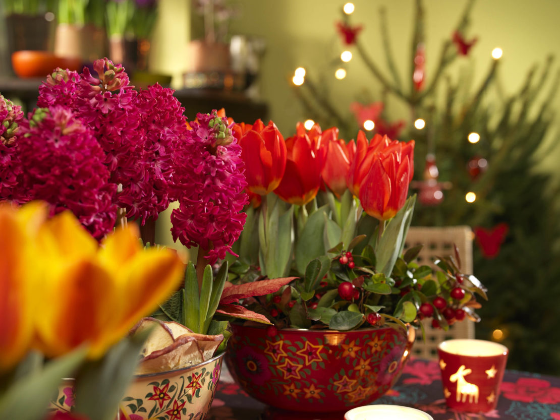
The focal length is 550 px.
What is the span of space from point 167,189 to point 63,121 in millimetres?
141

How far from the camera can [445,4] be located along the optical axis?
2391mm

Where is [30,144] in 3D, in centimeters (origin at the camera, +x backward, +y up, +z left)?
(-33, 4, 15)

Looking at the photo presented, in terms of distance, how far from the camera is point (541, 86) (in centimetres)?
202

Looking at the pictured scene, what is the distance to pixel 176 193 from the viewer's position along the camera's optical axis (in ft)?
1.35

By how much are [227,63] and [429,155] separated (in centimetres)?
108

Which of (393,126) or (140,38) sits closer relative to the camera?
(393,126)

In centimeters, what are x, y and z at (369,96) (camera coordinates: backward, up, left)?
(-247, 51, -40)

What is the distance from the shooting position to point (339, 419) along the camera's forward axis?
0.56 meters

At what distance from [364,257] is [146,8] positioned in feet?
7.17

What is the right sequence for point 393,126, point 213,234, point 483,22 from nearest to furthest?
point 213,234 → point 393,126 → point 483,22

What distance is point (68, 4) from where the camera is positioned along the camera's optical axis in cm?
219

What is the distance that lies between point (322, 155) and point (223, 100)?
1812mm

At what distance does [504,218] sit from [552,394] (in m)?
1.60

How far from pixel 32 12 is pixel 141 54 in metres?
0.44

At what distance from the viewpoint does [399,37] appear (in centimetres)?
248

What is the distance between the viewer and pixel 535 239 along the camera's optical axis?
209cm

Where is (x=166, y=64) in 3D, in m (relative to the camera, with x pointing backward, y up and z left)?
(-2.46, 0.65, 0.50)

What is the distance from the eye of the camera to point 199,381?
1.38ft

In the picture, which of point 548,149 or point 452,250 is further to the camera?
point 548,149

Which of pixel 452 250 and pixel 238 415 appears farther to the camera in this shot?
pixel 452 250

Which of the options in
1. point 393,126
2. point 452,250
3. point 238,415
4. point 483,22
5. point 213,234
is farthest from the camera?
point 483,22

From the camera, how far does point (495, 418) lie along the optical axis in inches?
24.4
